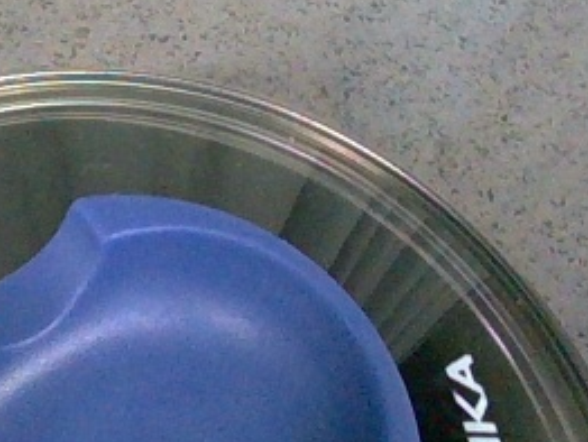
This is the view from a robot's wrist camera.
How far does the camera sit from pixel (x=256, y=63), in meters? 0.303
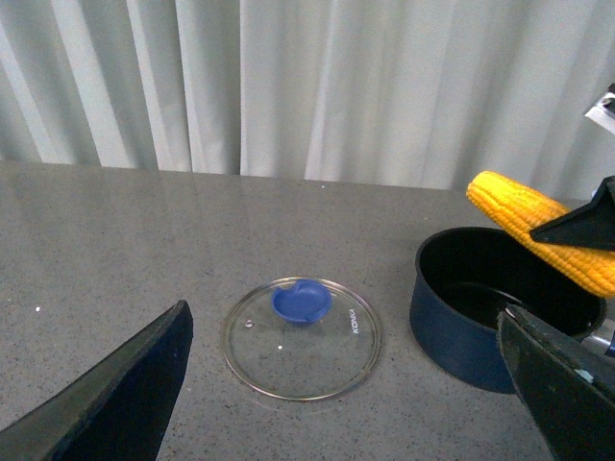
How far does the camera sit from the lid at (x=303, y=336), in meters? 0.413
